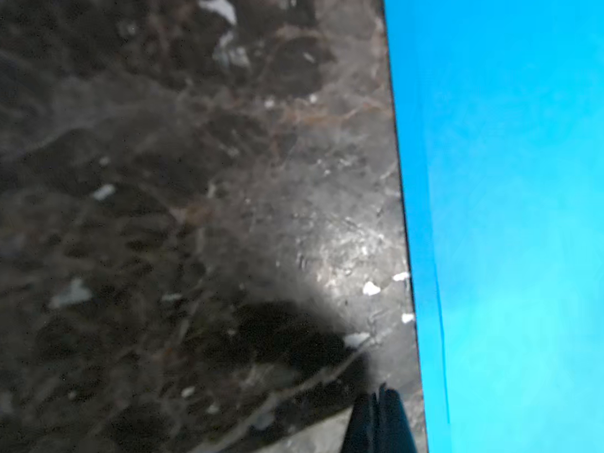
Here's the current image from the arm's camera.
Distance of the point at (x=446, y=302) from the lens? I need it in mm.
Close to 96 millimeters.

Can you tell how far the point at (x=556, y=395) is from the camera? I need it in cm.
10.9 centimeters, roughly.

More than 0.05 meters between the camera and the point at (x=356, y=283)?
yes

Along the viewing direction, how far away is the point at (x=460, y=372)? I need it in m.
The camera is 0.104 meters from the point at (x=460, y=372).

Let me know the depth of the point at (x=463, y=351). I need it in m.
0.101 meters or so.

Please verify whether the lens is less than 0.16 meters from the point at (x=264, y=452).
yes

